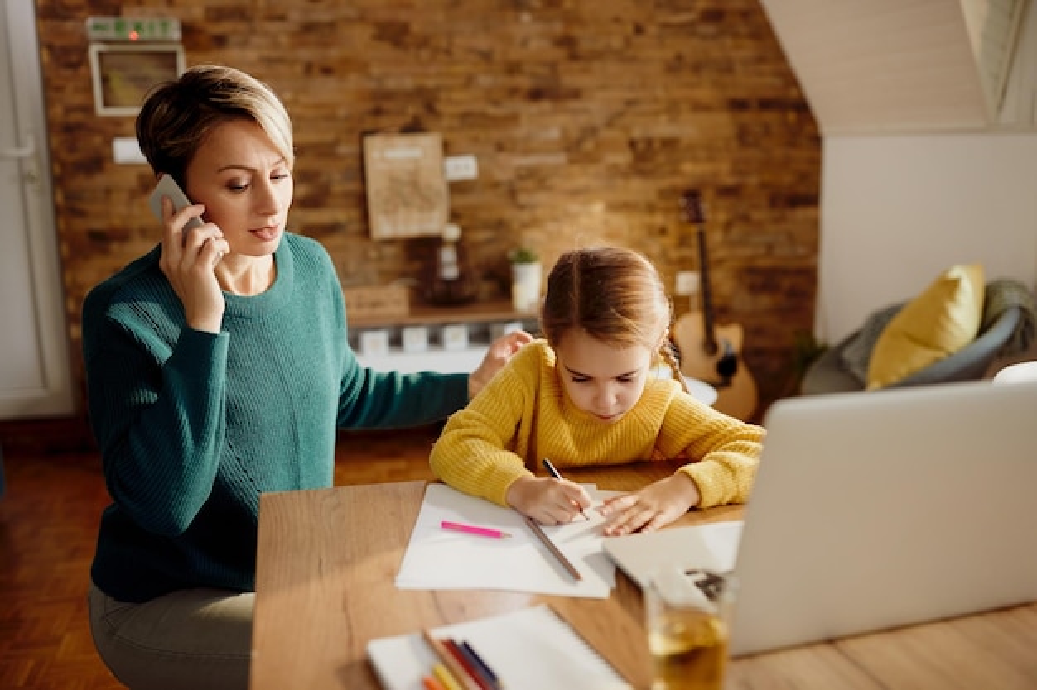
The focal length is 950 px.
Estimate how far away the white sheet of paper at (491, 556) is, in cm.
104.1
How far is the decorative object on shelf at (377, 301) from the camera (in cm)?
402.3
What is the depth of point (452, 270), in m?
4.125
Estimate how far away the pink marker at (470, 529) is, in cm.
110.2
